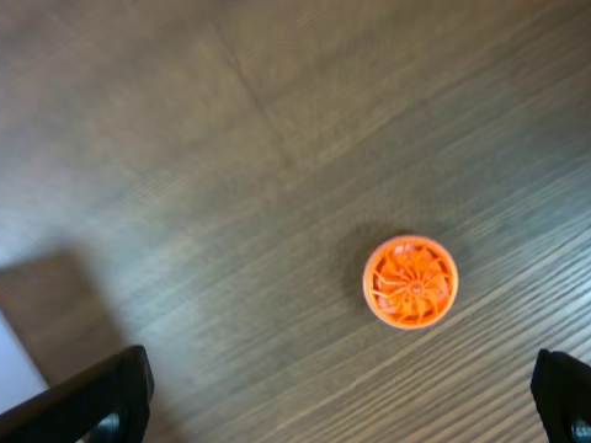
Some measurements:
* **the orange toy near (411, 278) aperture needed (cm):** 5.1
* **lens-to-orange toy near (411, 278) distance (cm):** 21.7
